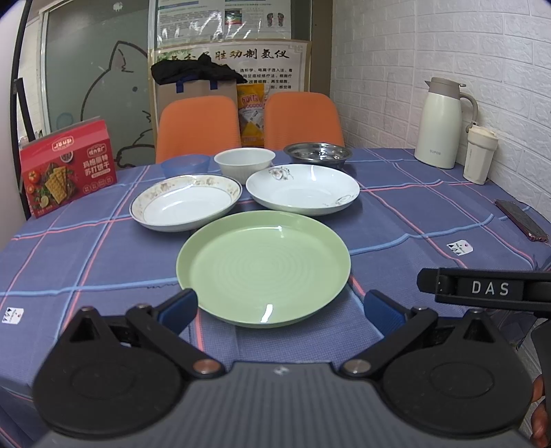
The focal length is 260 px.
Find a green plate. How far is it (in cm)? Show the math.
Pixel: (262, 268)
Opposite edges: (176, 268), (350, 268)
Size in pixels = 350 − 176 = 174 px
Actual size ≈ 17.3 cm
Depth = focal length × actual size ÷ size in pixels = 260 × 17.3 ÷ 174 = 25.9 cm
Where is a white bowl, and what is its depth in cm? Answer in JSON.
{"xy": [247, 165], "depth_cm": 41.7}
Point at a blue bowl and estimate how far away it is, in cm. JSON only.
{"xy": [198, 167], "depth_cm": 43.7}
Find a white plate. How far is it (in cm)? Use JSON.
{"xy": [312, 190], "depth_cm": 42.9}
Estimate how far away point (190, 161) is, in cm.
49.5
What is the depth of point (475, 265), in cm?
26.3
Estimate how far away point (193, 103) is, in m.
0.907
